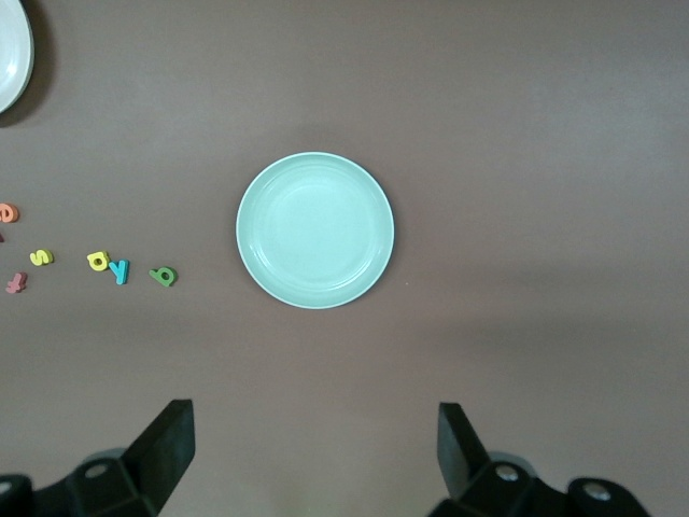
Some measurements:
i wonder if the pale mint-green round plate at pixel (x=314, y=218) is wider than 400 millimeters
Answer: no
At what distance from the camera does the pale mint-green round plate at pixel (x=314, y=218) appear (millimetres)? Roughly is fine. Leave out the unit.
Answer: 538
